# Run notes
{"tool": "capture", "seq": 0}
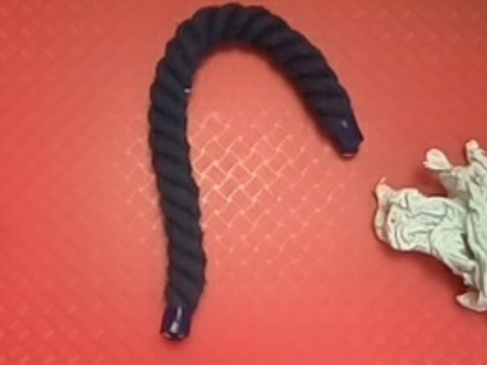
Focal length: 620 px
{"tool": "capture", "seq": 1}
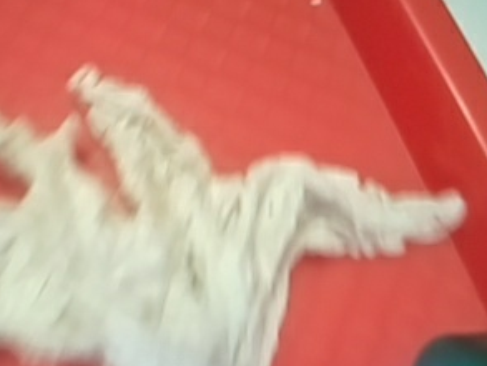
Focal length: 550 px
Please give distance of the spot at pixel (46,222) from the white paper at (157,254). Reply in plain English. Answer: About 2.3 centimetres.
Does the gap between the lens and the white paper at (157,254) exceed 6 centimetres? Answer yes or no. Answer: yes
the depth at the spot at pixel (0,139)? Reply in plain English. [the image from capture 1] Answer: About 10.7 centimetres.
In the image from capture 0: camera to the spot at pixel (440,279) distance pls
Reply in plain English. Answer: The camera is 29.2 centimetres from the spot at pixel (440,279).
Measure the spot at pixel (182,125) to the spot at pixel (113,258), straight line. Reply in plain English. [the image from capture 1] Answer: ~4.0 centimetres
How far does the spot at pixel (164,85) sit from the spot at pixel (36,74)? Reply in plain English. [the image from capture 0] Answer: It comes to 6.5 centimetres.
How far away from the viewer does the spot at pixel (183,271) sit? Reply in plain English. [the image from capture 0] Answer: Roughly 27.6 centimetres.
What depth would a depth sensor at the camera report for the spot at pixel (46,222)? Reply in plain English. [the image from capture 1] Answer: Estimated at 10.2 centimetres.
